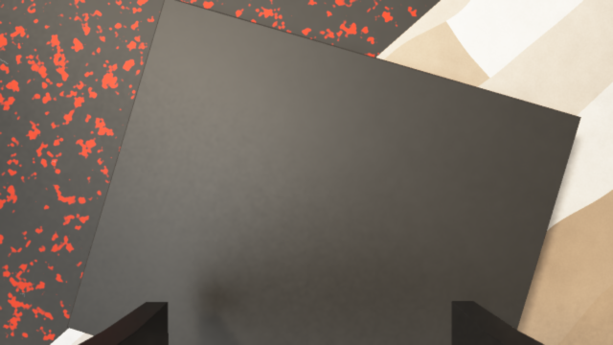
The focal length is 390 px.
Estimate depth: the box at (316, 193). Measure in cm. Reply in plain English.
The box at (316, 193) appears at a camera distance of 16.2 cm.
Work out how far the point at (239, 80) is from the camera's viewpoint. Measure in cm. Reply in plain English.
The z-distance from the camera to the point at (239, 80) is 16.3 cm.
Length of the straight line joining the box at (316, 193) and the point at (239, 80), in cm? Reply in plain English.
As the crow flies, the box at (316, 193) to the point at (239, 80) is 5.6 cm.
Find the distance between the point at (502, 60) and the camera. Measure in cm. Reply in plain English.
The camera sees the point at (502, 60) at a depth of 18.2 cm.
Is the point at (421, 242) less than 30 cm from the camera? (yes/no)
Yes.
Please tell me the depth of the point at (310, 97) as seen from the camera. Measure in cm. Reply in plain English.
From the lens, the point at (310, 97) is about 16.2 cm away.
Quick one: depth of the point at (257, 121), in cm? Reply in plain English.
The depth of the point at (257, 121) is 16.3 cm.
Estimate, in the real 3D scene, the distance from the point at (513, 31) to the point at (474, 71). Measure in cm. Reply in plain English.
From the point at (513, 31) to the point at (474, 71) it is 2.6 cm.
